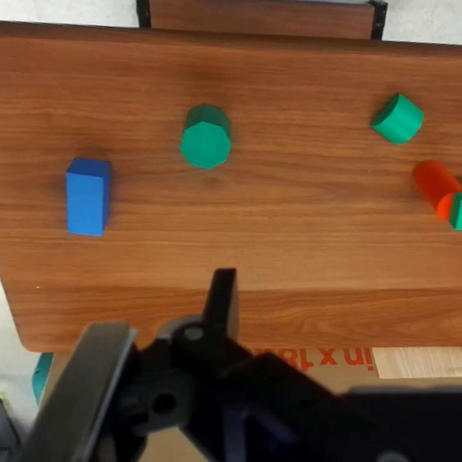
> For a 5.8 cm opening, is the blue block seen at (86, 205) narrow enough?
Yes
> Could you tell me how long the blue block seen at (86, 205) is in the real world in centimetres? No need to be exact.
6 cm
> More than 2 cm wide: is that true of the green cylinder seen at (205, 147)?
Yes
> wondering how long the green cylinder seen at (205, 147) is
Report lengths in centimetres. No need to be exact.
5 cm
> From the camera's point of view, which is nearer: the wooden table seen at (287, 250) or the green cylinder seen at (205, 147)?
The green cylinder
